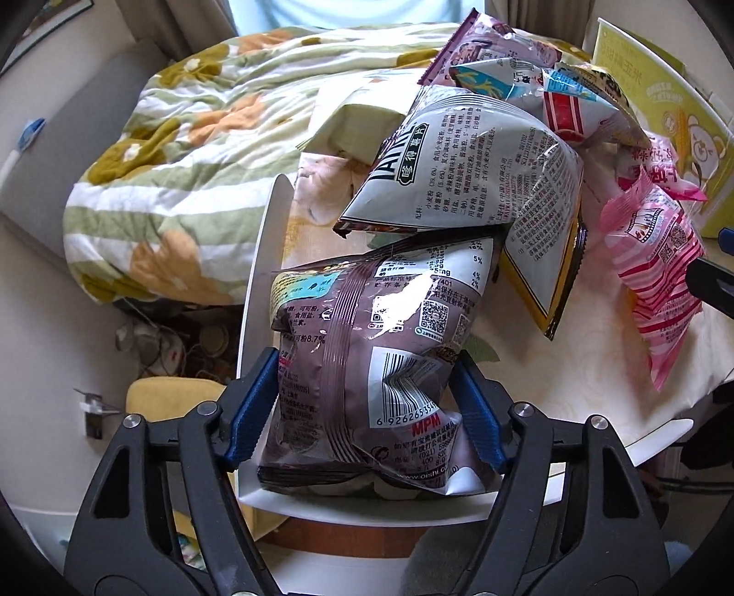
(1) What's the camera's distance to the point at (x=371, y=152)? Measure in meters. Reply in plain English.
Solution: From the viewpoint of this photo, the point at (x=371, y=152) is 0.188 m away.
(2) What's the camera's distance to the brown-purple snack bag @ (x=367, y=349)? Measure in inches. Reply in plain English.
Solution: Along the camera's viewing axis, the brown-purple snack bag @ (x=367, y=349) is 3.3 in out.
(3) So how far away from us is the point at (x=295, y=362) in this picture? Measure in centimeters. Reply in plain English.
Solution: The point at (x=295, y=362) sits 9.2 cm from the camera.
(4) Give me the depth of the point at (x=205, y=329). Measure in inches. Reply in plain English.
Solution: Seen from the camera, the point at (x=205, y=329) lies at a depth of 30.8 in.
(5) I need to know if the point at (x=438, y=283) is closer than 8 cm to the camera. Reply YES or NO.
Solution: NO
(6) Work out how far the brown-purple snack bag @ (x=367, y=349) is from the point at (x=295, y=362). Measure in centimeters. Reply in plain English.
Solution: The 3D distance between the brown-purple snack bag @ (x=367, y=349) and the point at (x=295, y=362) comes to 2.7 cm.
